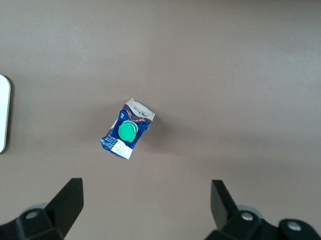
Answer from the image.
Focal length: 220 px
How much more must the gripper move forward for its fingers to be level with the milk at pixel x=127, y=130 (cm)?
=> 21.2 centimeters
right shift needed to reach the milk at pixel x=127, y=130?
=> No
